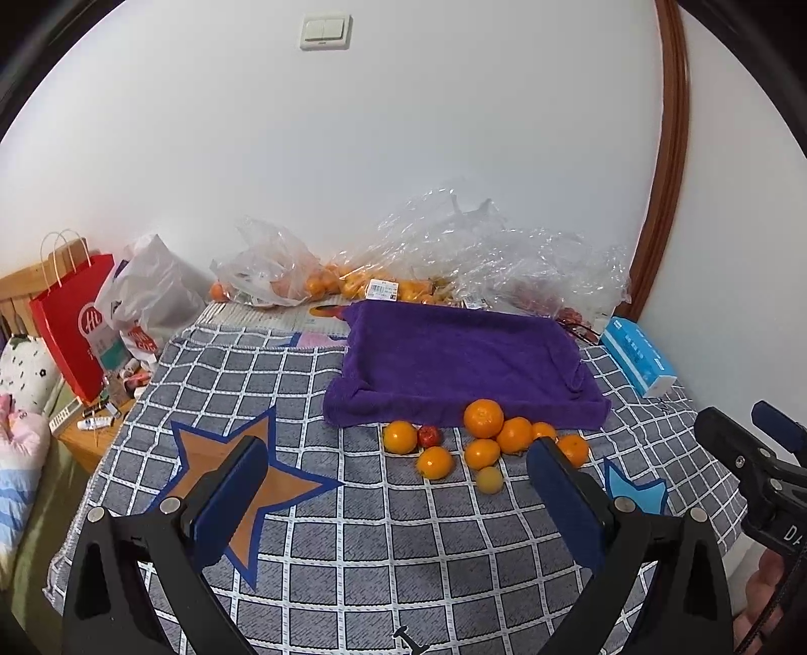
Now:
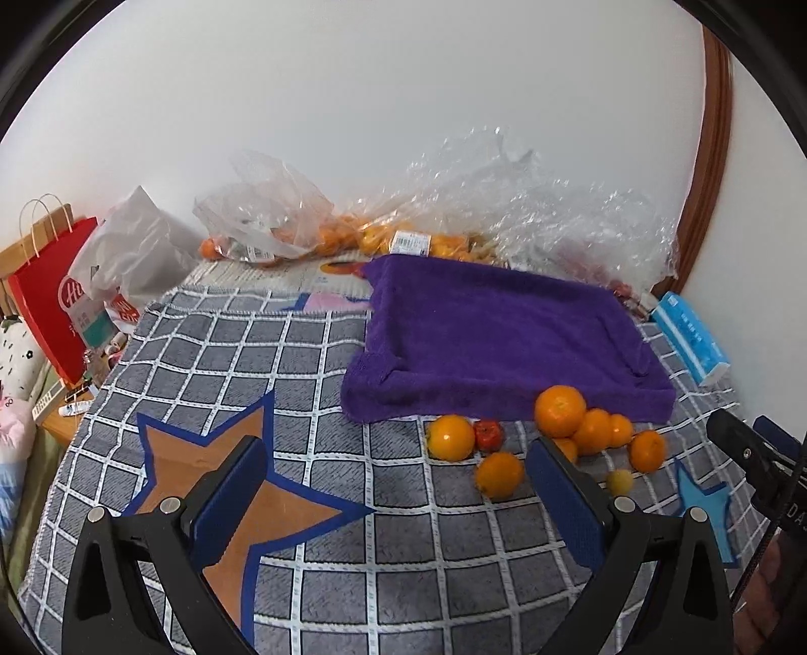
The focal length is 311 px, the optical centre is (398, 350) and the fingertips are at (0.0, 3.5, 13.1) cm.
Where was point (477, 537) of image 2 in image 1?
[417, 506]
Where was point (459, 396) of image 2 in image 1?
[410, 409]
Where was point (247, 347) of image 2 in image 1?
[254, 374]
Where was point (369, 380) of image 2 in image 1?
[342, 397]
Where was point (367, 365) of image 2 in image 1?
[340, 386]
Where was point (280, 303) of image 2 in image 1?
[278, 340]
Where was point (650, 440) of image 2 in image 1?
[571, 442]
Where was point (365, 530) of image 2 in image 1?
[337, 496]
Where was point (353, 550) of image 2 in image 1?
[329, 509]
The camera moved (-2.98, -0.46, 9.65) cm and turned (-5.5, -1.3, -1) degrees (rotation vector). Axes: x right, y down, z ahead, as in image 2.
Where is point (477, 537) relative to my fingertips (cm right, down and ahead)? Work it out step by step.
In image 1: (417, 506)
Lens distortion: too large to triangulate
Estimated depth ≈ 16.6 cm
Right of the camera ≈ 5.0 cm
Down from the camera ≈ 11.9 cm
From the fingertips = (right, down, depth) − fingertips = (5.0, 11.9, 16.6) − (0.0, 3.5, 13.1) = (5.0, 8.4, 3.5) cm
Between the fingers? no
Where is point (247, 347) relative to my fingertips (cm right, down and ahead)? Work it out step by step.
In image 1: (254, 374)
Lens distortion: too large to triangulate
Estimated depth ≈ 27.2 cm
Right of the camera ≈ -14.4 cm
Down from the camera ≈ -0.3 cm
From the fingertips = (right, down, depth) − fingertips = (-14.4, -0.3, 27.2) − (0.0, 3.5, 13.1) = (-14.4, -3.8, 14.1) cm
Between the fingers? no
